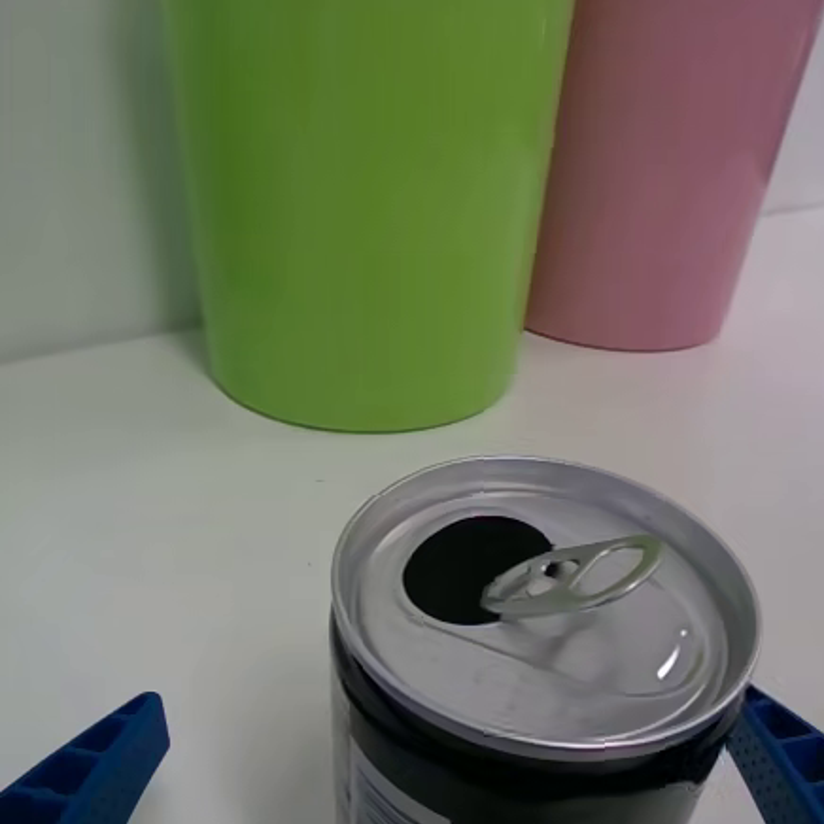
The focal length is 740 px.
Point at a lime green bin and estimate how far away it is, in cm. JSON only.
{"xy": [367, 137], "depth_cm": 24.6}
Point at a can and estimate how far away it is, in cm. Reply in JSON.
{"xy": [524, 711], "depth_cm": 7.9}
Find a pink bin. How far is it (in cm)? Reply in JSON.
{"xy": [690, 48], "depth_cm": 31.7}
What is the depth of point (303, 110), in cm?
24.2
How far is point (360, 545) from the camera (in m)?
0.098
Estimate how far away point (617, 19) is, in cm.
31.5
